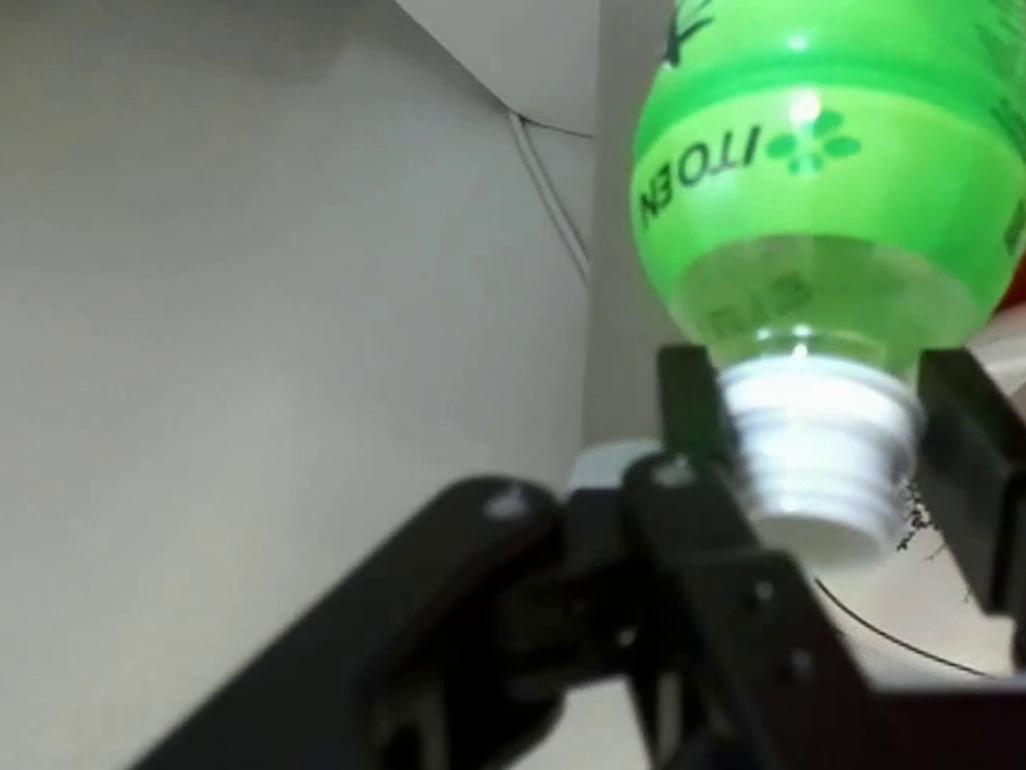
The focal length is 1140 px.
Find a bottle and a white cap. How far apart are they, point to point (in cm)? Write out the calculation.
Bottle: at (837, 154), depth ≈ 16.5 cm
White cap: at (830, 419), depth ≈ 15.6 cm
Offset across the image ≈ 3.7 cm
Depth offset = 16.5 - 15.6 = 0.9 cm
Straight-line distance = √(offset across the image² + depth offset²) = √(3.7² + 0.9²) = 3.8 cm
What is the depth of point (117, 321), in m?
0.773
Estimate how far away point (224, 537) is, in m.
0.725
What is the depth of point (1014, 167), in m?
0.172
